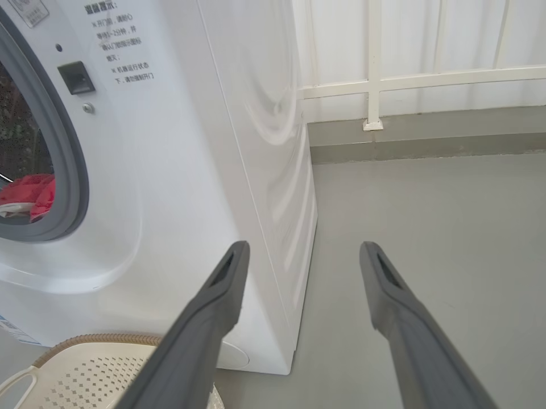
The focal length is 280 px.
### Could you estimate how far the point at (190, 138) is from the camera?
7.6 in

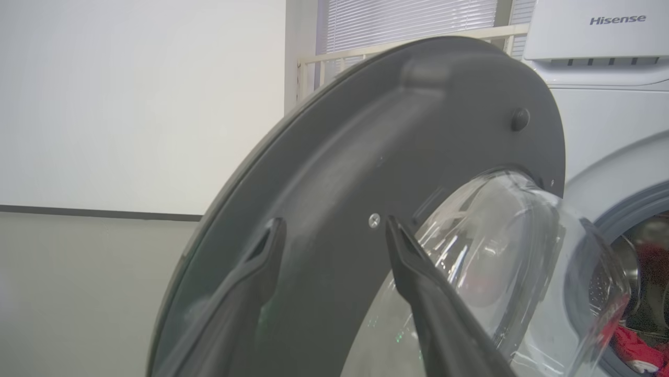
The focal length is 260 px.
### Could you estimate how far the point at (573, 130) is from the camera?
12.3 in

